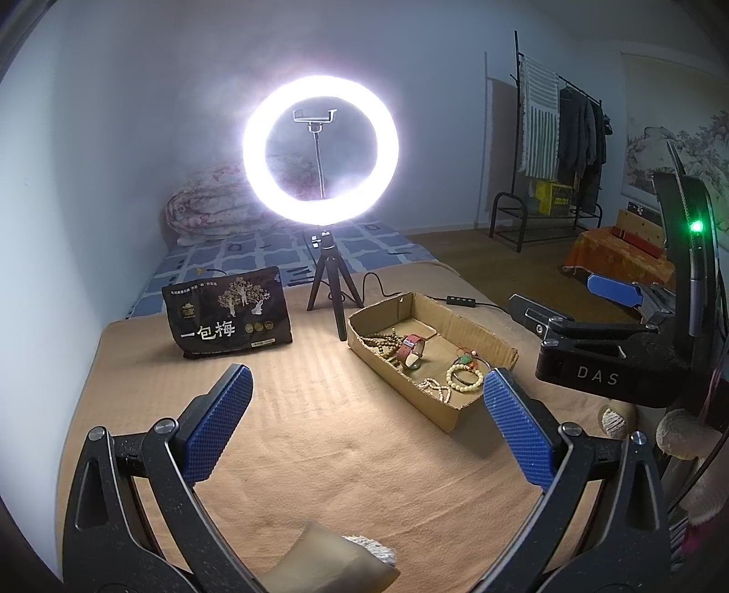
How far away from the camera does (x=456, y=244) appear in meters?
1.952

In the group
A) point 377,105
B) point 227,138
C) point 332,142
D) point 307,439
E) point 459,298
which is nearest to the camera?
point 307,439

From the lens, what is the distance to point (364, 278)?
0.752 metres

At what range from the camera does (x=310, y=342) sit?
0.531m

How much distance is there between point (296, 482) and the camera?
0.282 meters

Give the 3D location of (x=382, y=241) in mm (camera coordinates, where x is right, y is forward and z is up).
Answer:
(64, 1059, 178)

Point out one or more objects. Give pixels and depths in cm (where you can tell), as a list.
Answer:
- tray (401, 378): 38.0 cm
- watch (410, 349): 43.1 cm
- lit ring light (321, 151)
- black snack bag (227, 319): 47.5 cm

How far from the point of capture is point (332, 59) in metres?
1.287

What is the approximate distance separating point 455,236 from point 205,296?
1.945 metres

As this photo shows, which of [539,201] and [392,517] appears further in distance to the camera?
[539,201]

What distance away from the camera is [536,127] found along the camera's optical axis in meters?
1.538

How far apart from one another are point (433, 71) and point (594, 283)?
205.1 cm

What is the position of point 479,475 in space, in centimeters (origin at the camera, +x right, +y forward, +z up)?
(14.7, 28.2, -24.1)

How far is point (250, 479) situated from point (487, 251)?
1.910 metres

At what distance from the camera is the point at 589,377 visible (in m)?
0.093

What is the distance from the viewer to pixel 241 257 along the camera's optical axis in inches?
36.43

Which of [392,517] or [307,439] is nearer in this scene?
[392,517]

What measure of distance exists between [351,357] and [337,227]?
2.731 ft
